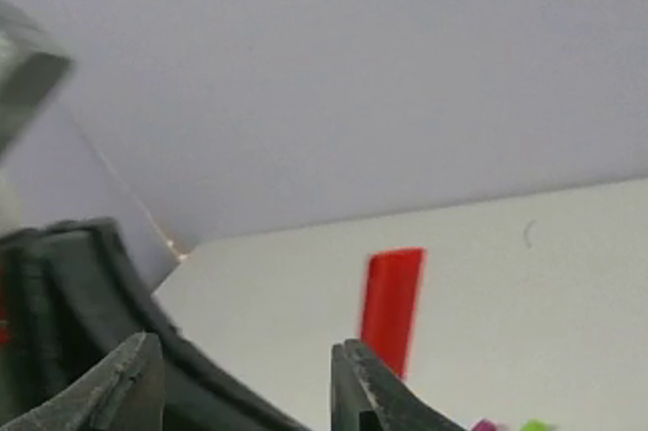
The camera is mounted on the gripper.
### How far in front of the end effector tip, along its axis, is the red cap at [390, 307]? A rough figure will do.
about 4cm

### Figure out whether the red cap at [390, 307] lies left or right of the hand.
right

